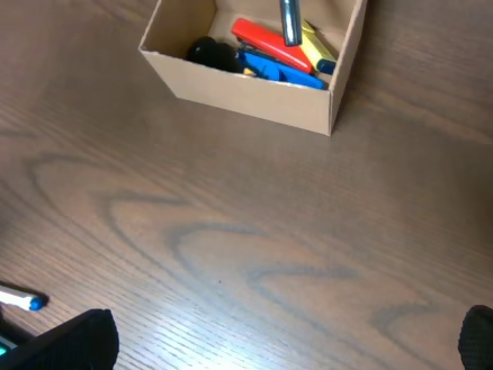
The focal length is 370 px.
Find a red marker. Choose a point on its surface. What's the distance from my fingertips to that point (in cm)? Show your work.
Where the fingertips would meet: pixel (284, 335), depth ~ 9.5 cm
Red marker: pixel (247, 29), depth ~ 40.3 cm
Forward = object depth - fingertip depth = 40.3 - 9.5 = 30.8 cm
Right of the fingertips ~ -4.2 cm
Down from the fingertips ~ -22.5 cm
Distance = sqrt(forward**2 + right**2 + down**2) = sqrt(30.8**2 + (-4.2)**2 + (-22.5)**2) = 38.4 cm
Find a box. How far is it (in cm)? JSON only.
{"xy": [292, 105], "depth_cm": 36.0}
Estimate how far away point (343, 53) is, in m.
0.330
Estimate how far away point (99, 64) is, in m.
0.462
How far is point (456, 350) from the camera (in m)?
0.350
